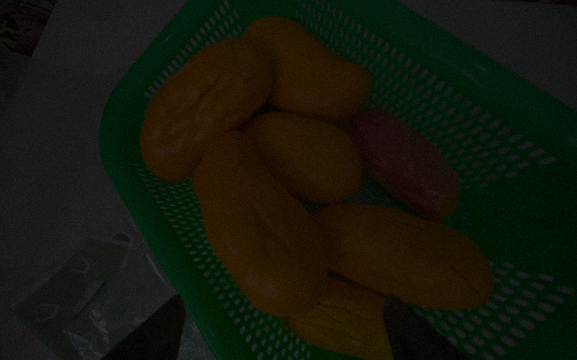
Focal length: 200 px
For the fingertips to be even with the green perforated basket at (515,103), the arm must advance 7.7 centimeters.
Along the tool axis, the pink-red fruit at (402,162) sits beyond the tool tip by 11.2 centimeters.
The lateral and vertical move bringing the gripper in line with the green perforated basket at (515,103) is 14.7 centimeters right and 7.6 centimeters up.
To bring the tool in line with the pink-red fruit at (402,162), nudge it right.
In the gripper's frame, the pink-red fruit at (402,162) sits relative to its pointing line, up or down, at 2.6 centimeters up.
